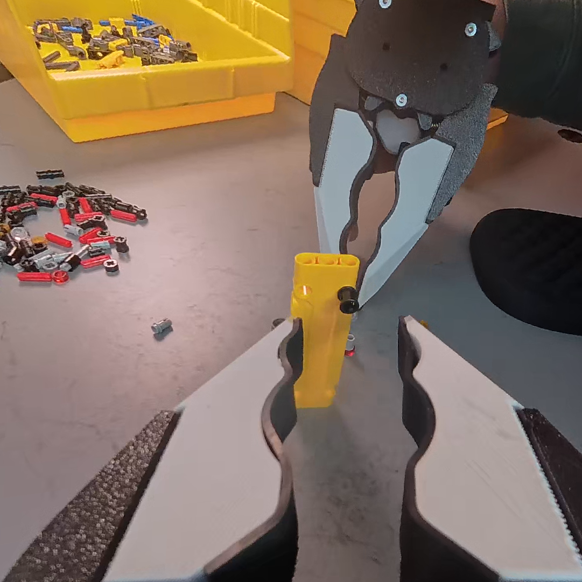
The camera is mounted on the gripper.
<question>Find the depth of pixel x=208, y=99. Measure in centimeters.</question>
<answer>41.8 cm.</answer>
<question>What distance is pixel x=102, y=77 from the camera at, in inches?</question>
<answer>14.4 in.</answer>
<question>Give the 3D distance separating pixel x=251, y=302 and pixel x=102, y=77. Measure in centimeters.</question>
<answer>20.7 cm.</answer>
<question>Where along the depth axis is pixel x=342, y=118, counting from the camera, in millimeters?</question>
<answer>250 mm.</answer>
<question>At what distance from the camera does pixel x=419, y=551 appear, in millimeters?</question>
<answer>64 mm.</answer>
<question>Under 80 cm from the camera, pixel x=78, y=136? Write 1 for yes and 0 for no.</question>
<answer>1</answer>
